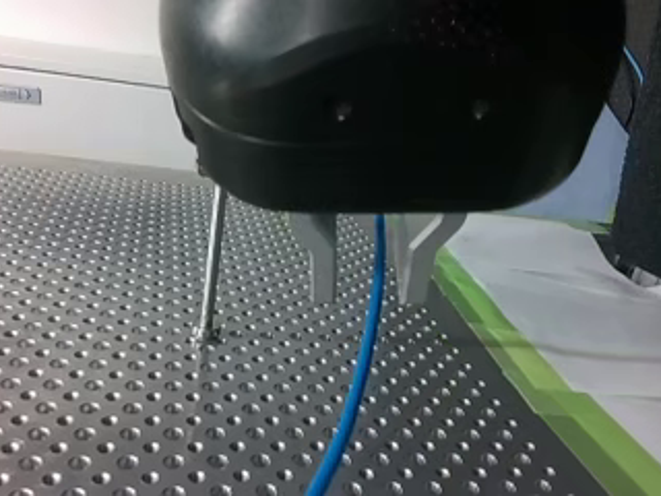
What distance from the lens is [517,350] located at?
0.451m

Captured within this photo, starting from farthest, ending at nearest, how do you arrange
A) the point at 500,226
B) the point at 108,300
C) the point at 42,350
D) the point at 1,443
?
the point at 500,226 > the point at 108,300 > the point at 42,350 > the point at 1,443

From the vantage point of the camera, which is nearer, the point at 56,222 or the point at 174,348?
the point at 174,348

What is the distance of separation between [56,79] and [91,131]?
10.2cm

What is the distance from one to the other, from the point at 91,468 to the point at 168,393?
0.065 m

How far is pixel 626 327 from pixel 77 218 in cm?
48.8

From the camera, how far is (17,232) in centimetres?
49.3

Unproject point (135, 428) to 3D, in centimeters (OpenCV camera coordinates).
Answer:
(-9.4, 8.7, 29.9)

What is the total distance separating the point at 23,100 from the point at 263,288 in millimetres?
836

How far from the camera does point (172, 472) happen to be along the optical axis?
0.275m

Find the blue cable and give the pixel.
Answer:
[360,373]

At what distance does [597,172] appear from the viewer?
1.033 metres

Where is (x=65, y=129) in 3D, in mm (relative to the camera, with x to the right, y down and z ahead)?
(-475, -212, 1126)

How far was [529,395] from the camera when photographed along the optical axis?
395mm

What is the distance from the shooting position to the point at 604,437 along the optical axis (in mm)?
366

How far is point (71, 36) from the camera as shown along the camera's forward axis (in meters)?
1.315

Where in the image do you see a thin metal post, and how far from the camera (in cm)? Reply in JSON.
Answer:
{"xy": [211, 269], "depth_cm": 37.7}

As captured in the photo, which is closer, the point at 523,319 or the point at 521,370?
the point at 521,370

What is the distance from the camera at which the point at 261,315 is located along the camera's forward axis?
16.96 inches
